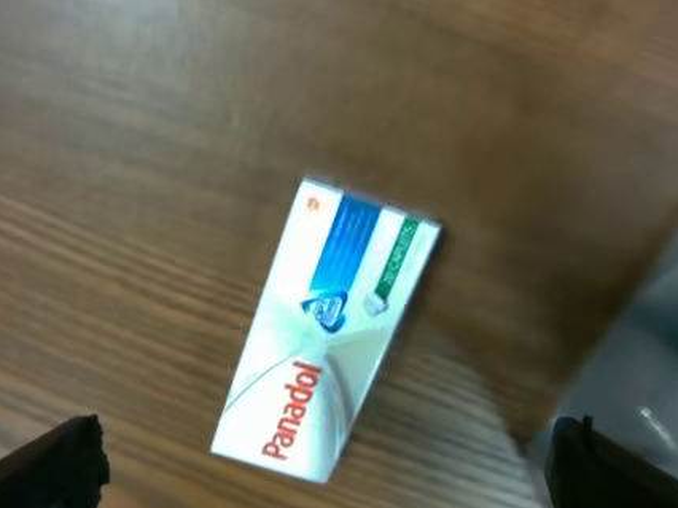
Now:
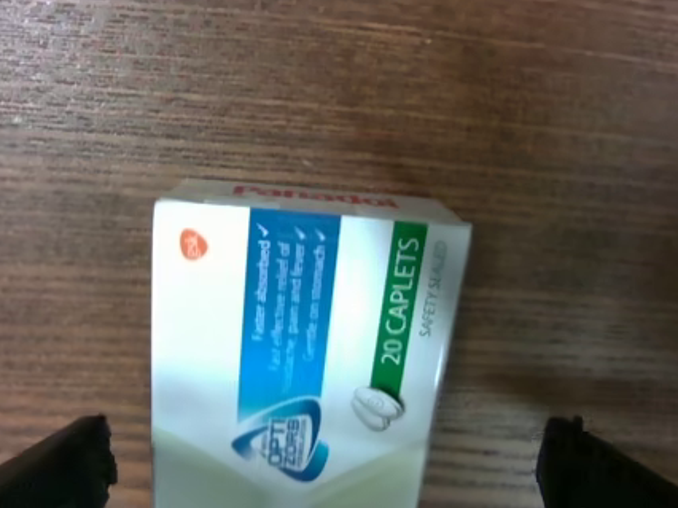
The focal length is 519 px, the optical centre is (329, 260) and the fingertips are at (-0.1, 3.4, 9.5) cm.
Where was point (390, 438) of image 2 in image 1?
[376, 321]
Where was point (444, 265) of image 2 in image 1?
[422, 243]
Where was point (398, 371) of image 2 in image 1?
[389, 288]
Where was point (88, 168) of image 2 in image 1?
[262, 154]
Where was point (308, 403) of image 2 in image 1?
[342, 292]
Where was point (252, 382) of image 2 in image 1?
[319, 275]
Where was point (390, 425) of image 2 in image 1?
[378, 315]
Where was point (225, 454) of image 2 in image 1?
[295, 308]
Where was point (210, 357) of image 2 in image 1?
[304, 259]
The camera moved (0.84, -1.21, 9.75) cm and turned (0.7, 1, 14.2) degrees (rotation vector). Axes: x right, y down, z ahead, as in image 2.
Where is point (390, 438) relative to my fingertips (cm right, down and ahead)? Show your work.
In image 1: (376, 321)
Lens distortion: small
Without the rotation = (376, 321) rotated by (-0.7, -1, -14.2) degrees = (381, 315)
Shift in y = 315 - 438 = -123 px
Pixels from centre = 315 - 260 = 55 px
Depth = (focal length * move down - pixels from centre * move ahead) / shift = (519 * (-1.21) - 55 * 9.75) / (-123) = (-627.99 - 536.25) / (-123) = -1164.24 / (-123) = 9.5 cm
Right of the camera = (x - centre x) * depth / focal length = (390 - 329) * 9.5 / 519 = 1.1 cm
Down from the camera = (y - centre y) * depth / focal length = (438 - 260) * 9.5 / 519 = 3.3 cm
From the fingertips = (right, down, depth) - fingertips = (1.1, 3.3, 9.5) - (-0.1, 3.4, 9.5) = (1.2, -0.1, 0.0) cm
Between the fingers? yes
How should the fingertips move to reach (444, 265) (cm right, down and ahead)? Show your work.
In image 1: (422, 243)
Lens distortion: small
Without the rotation = (422, 243) rotated by (-0.7, -1, -14.2) degrees = (407, 228)
Shift in x = 407 - 444 = -37 px
Pixels from centre = 407 - 329 = 78 px
Depth = (focal length * move right - pixels from centre * move ahead) / shift = (519 * 0.84 - 78 * 9.75) / (-37) = (435.96 - 760.5) / (-37) = -324.54 / (-37) = 8.8 cm
Right of the camera = (x - centre x) * depth / focal length = (444 - 329) * 8.8 / 519 = 1.9 cm
Down from the camera = (y - centre y) * depth / focal length = (265 - 260) * 8.8 / 519 = 0.1 cm
From the fingertips = (right, down, depth) - fingertips = (1.9, 0.1, 8.8) - (-0.1, 3.4, 9.5) = (2.0, -3.3, -0.7) cm
Between the fingers? no
